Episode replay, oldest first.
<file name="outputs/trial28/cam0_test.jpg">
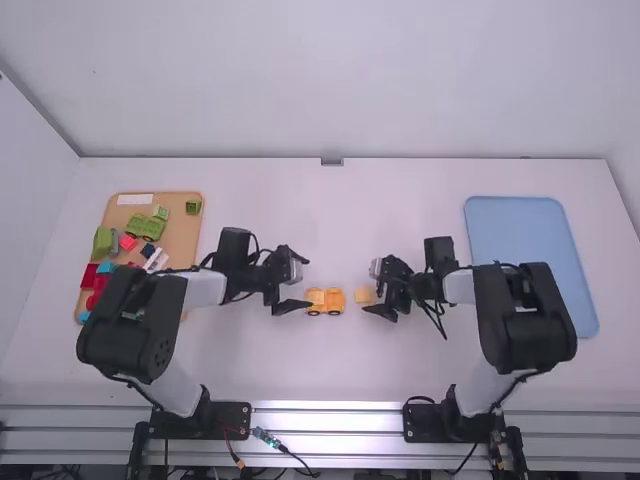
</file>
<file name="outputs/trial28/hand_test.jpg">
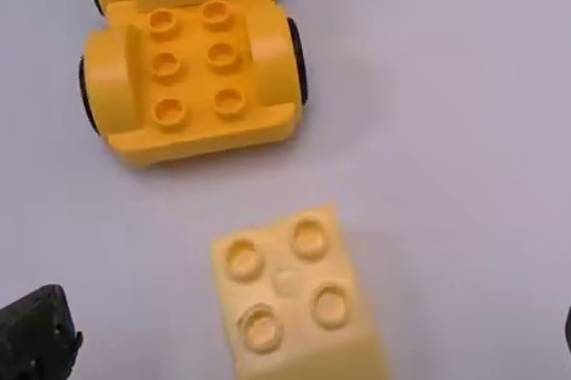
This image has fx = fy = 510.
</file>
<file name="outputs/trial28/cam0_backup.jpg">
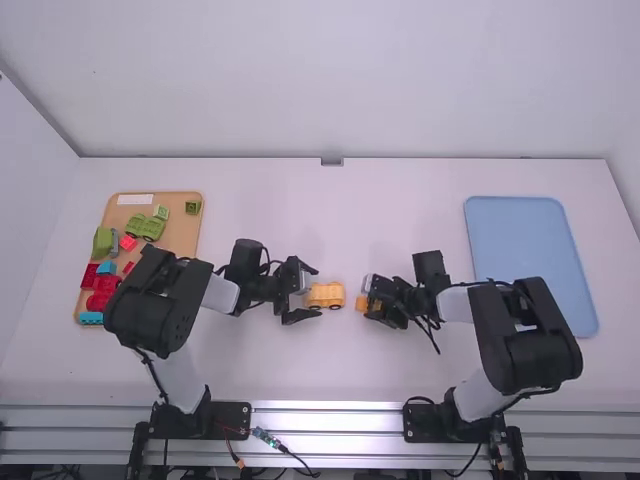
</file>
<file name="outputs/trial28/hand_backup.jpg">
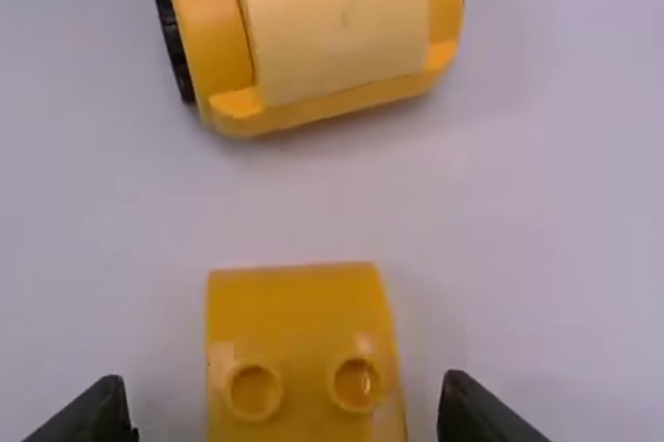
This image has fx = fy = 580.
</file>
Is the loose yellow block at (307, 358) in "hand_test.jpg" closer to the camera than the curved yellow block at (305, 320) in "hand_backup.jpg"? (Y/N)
N
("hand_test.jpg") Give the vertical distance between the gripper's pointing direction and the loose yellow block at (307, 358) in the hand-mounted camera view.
Down 2cm
